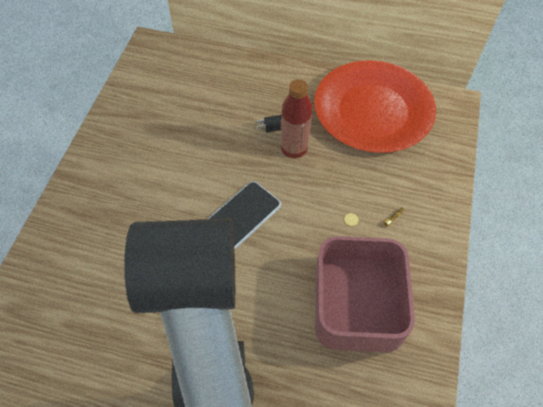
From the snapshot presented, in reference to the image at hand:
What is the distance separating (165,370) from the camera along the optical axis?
31.32 inches

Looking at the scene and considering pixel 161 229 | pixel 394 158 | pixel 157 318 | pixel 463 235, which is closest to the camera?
pixel 161 229

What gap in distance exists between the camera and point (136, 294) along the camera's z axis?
1.424 feet

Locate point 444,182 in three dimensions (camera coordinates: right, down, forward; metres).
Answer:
(0.310, -0.037, 0.971)

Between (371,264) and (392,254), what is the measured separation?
42 mm

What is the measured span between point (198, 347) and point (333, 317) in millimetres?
410

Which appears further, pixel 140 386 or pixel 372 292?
pixel 372 292

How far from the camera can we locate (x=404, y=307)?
80.8 centimetres

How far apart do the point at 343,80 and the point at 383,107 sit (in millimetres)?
97

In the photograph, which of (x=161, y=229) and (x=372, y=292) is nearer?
(x=161, y=229)

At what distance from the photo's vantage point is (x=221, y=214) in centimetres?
92.4

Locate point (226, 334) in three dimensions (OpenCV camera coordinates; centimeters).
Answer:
(-3.9, 11.5, 47.5)

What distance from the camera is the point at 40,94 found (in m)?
2.188

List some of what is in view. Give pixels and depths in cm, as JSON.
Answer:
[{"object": "bottle", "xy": [296, 120], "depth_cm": 90.5}, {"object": "plate", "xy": [375, 106], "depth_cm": 105.8}, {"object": "charger", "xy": [271, 123], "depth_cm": 100.4}, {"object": "bin", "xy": [363, 294], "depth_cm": 85.6}]

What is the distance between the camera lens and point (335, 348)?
808 mm

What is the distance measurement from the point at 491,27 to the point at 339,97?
394 mm

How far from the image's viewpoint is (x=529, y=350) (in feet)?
5.444

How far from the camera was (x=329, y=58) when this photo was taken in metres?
1.360
